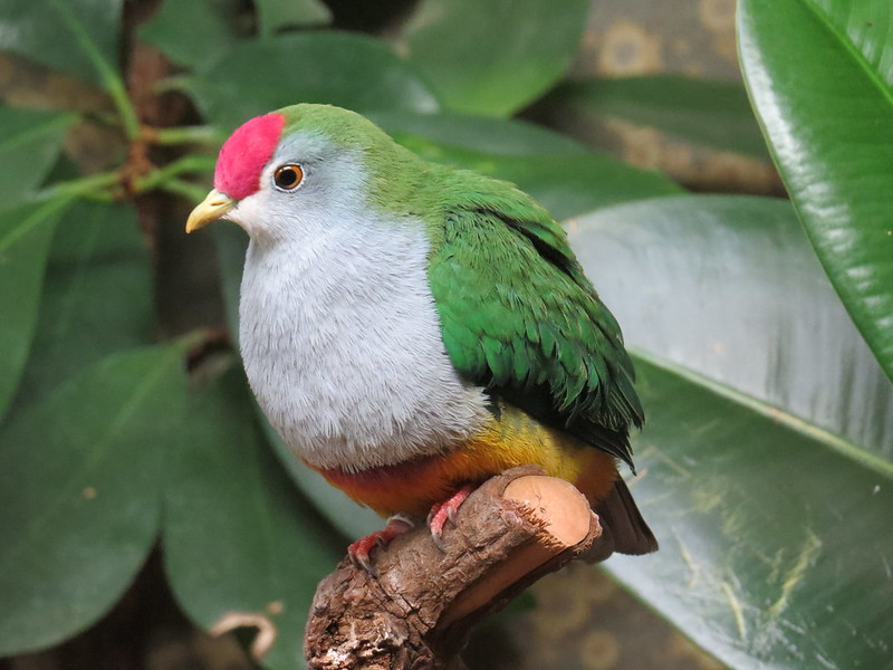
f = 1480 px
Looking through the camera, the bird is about 440 millimeters away.
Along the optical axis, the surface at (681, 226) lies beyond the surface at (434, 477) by 109 millimeters.
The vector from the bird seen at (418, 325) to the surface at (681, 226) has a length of 163 millimeters.
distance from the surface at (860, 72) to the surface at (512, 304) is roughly 146 millimeters
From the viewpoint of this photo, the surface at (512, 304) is 444 millimeters away.
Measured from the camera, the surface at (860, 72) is 487 millimeters away.
